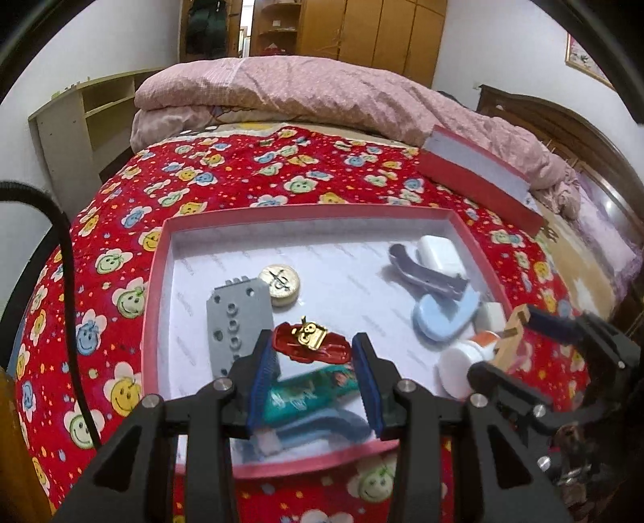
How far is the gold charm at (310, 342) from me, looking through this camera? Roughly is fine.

0.11 m

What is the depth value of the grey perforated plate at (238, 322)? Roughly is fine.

0.14 m

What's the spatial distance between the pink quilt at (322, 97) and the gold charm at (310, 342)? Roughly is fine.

0.64 m

